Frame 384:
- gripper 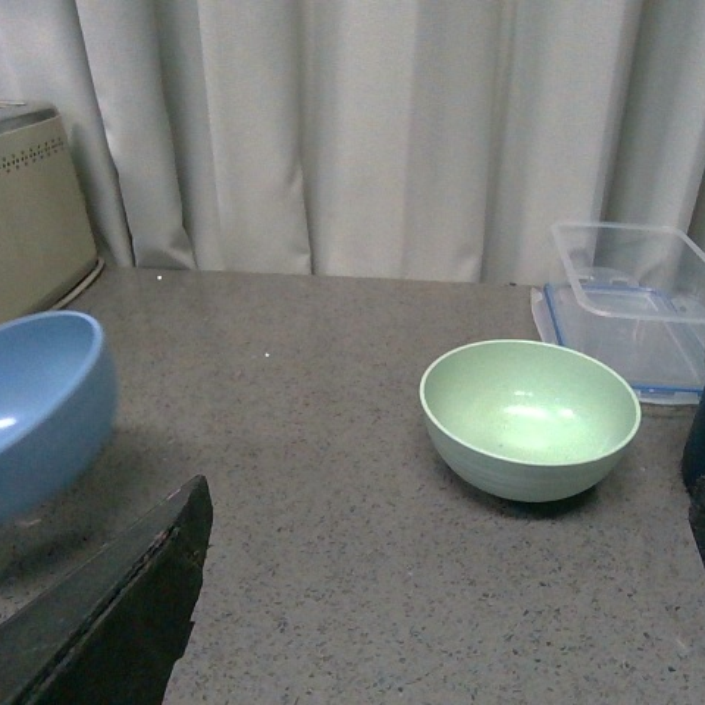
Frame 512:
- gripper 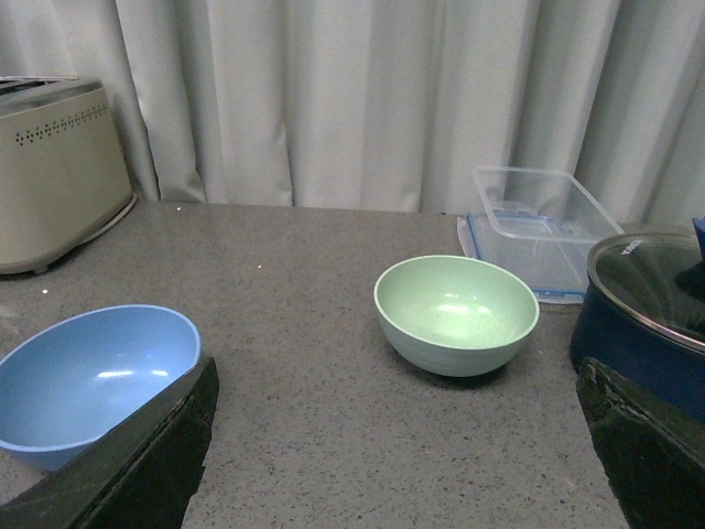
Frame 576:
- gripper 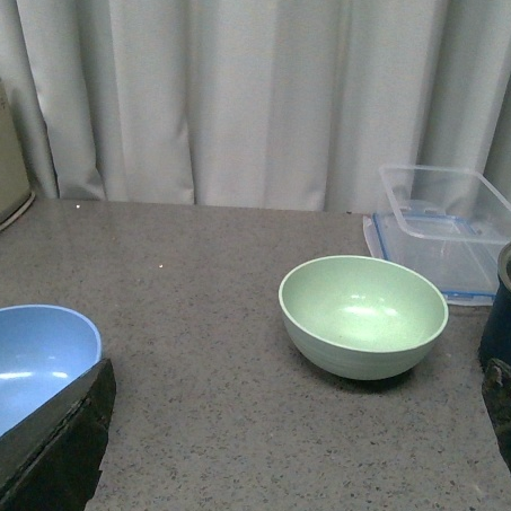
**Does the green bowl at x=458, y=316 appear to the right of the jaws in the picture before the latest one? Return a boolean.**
true

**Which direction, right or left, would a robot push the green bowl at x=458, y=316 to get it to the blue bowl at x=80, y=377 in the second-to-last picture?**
left

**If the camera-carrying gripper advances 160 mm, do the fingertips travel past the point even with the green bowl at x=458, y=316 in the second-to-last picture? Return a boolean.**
false

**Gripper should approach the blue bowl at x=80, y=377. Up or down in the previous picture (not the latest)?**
down

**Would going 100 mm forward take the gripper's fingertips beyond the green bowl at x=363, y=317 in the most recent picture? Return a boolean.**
false

